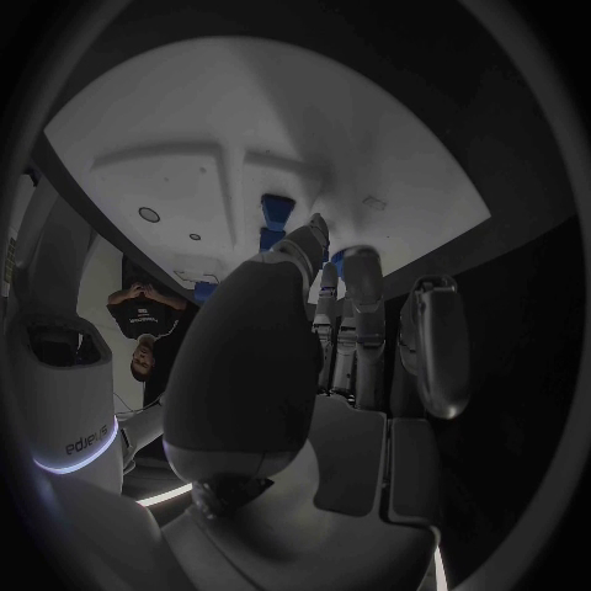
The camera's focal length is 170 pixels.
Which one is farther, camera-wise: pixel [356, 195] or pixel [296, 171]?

pixel [356, 195]

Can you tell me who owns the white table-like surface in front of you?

No, I can't tell who owns it from the picture.

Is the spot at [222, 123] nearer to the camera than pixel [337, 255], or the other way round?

spot at [222, 123]

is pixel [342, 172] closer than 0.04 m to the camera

Nope.

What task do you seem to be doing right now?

I seem to be reaching with my hand towards some small objects on a pale surface.

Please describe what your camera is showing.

A dim, wide-angle view shows a grey and black robotic hand near a pale surface with several blue objects on it, while a person in a dark T-shirt appears upside down at the left.

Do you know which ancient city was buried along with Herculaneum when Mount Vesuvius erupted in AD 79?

Pompeii was buried along with Herculaneum in that eruption.

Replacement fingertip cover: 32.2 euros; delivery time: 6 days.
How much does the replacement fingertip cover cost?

The replacement fingertip cover costs 32.2 euros.

